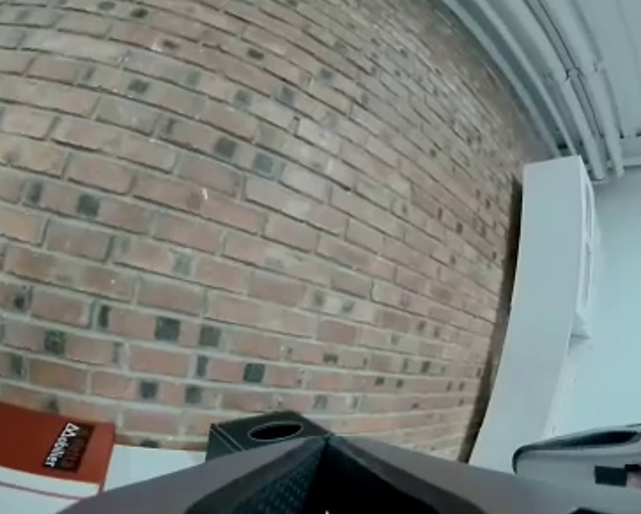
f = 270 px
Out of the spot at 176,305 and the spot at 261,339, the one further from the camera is the spot at 261,339.
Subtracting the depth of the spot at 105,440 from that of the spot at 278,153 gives twenty-five centimetres.
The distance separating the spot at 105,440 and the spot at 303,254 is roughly forty-nine centimetres.
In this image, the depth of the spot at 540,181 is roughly ninety-six centimetres.
